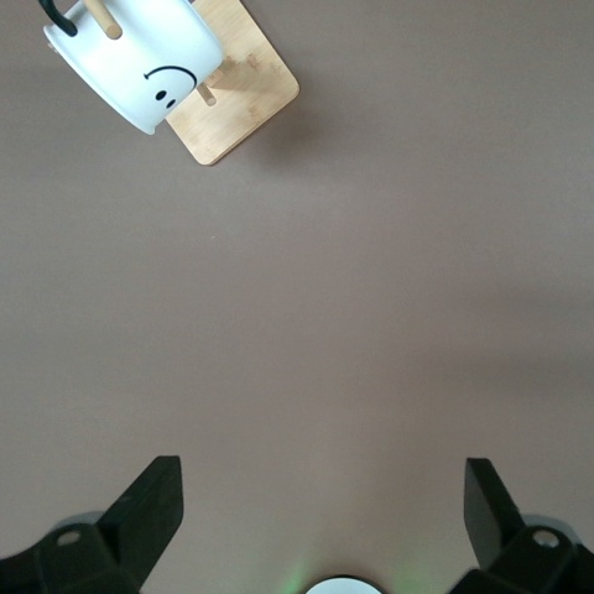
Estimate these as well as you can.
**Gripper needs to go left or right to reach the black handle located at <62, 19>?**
Left, as far as I can tell.

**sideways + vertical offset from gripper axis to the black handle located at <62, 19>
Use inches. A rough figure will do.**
The gripper should go 7 in to the left and 9 in up.

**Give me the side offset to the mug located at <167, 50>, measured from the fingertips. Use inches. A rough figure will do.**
From here, 5 in to the left.

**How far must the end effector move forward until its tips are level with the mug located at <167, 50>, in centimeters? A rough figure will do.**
Something like 19 cm.

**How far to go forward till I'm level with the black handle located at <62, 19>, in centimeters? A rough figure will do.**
Around 17 cm forward.

